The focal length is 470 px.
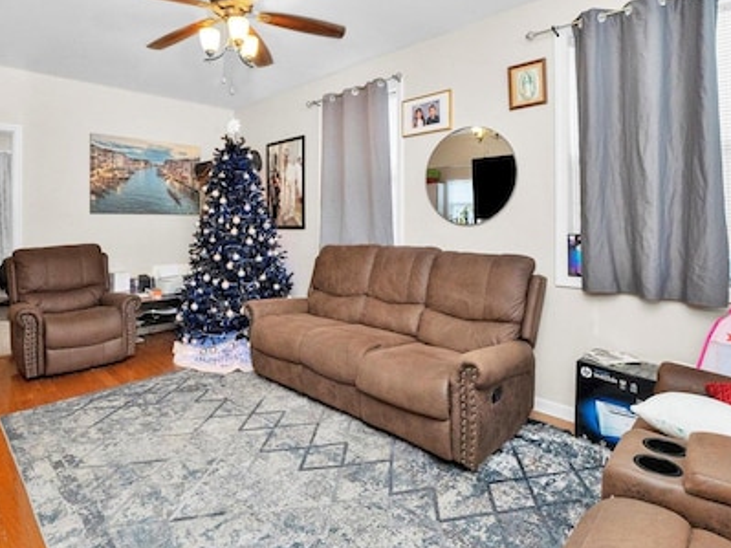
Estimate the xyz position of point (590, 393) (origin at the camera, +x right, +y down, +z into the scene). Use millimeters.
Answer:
(1182, 619, 2631)

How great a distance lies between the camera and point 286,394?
3.29 metres

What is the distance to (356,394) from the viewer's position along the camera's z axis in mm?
2836

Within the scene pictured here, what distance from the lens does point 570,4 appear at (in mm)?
2790

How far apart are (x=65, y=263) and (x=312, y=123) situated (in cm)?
260

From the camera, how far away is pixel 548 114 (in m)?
2.95

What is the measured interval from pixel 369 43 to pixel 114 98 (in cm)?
284

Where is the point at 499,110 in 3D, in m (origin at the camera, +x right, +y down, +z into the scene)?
(0.89, -1.12, 3.17)

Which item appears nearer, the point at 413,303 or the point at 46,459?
the point at 46,459

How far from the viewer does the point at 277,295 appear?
452cm

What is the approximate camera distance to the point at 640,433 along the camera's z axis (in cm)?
167

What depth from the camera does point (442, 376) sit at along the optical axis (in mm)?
2369

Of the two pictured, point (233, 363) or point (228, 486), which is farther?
point (233, 363)

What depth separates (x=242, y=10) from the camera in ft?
7.56

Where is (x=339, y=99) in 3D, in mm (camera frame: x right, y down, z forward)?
(-248, -1585, 4120)

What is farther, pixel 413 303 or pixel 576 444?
pixel 413 303

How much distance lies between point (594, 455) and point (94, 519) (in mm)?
2351

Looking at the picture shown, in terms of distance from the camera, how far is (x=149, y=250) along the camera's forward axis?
16.8 ft

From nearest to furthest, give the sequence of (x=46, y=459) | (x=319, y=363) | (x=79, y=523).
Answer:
(x=79, y=523), (x=46, y=459), (x=319, y=363)

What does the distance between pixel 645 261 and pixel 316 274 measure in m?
2.37

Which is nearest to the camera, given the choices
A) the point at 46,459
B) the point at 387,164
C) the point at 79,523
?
the point at 79,523

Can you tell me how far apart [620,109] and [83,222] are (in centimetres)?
472

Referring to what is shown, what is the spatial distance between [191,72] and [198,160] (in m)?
1.35
